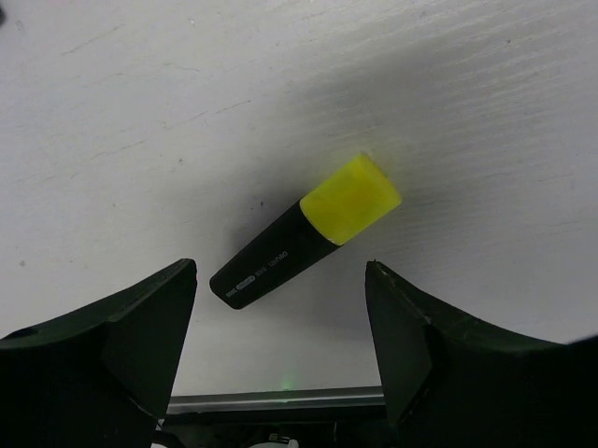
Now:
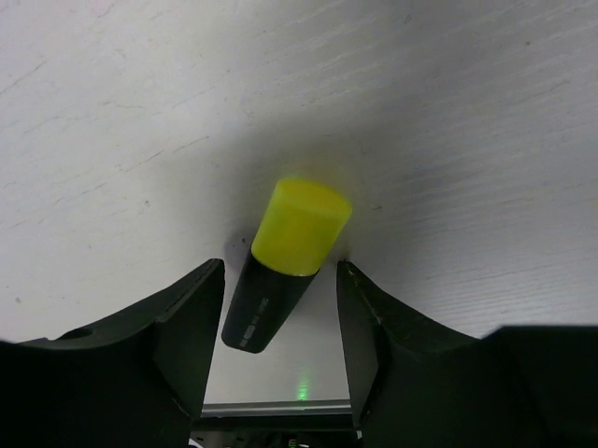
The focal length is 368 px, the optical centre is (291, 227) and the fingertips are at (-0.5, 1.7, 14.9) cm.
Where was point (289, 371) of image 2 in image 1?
[272, 361]
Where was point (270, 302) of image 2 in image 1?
[286, 258]
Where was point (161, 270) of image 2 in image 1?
[176, 232]
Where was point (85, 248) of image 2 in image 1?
[109, 206]
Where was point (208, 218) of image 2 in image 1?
[233, 180]
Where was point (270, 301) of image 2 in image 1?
[288, 256]
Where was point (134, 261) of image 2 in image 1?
[152, 222]
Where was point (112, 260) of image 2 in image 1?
[132, 220]
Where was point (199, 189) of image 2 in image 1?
[231, 149]
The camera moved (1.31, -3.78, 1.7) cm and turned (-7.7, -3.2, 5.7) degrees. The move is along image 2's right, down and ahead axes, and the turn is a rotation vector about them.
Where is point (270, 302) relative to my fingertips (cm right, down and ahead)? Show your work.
Same point in image 1: (286, 258)
Lens distortion: small
Corrected for the turn = (286, 258) rotated by (7.7, 3.2, -5.7) degrees = (307, 208)
Disparity in y = 208 - 302 = -94 px
Pixels from centre = 208 - 227 = -19 px
Depth = (focal length · move down - pixels from centre · move ahead) / disparity = (368 · (-3.78) - (-19) · 1.7) / (-94) = (-1391.04 - (-32.3)) / (-94) = -1358.74 / (-94) = 14.5 cm
Right of the camera = (x - centre x) · depth / focal length = (270 - 291) · 14.5 / 368 = -0.8 cm
Down from the camera = (y - centre y) · depth / focal length = (302 - 227) · 14.5 / 368 = 3.0 cm
From the fingertips = (right, down, depth) - fingertips = (-0.8, 3.0, 14.5) - (-0.5, 1.7, 14.9) = (-0.3, 1.3, -0.4) cm
Between the fingers? yes
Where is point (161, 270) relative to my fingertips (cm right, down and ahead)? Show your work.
Same point in image 1: (176, 232)
Lens distortion: small
Corrected for the turn = (176, 232) rotated by (7.7, 3.2, -5.7) degrees = (196, 193)
Disparity in y = 193 - 270 = -77 px
Pixels from centre = 193 - 227 = -34 px
Depth = (focal length · move down - pixels from centre · move ahead) / disparity = (368 · (-3.78) - (-34) · 1.7) / (-77) = (-1391.04 - (-57.8)) / (-77) = -1333.24 / (-77) = 17.3 cm
Right of the camera = (x - centre x) · depth / focal length = (161 - 291) · 17.3 / 368 = -6.1 cm
Down from the camera = (y - centre y) · depth / focal length = (270 - 227) · 17.3 / 368 = 2.0 cm
From the fingertips = (right, down, depth) - fingertips = (-6.1, 2.0, 17.3) - (-0.5, 1.7, 14.9) = (-5.6, 0.3, 2.4) cm
Between the fingers? no
